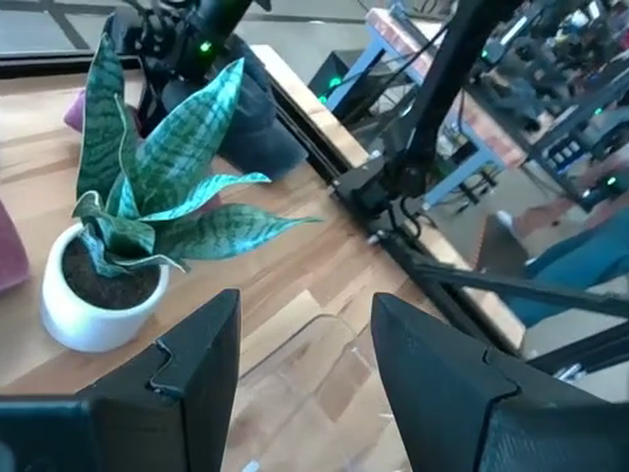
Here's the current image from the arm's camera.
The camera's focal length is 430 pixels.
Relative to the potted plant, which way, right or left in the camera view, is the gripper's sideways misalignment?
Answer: right
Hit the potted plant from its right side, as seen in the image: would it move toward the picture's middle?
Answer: no
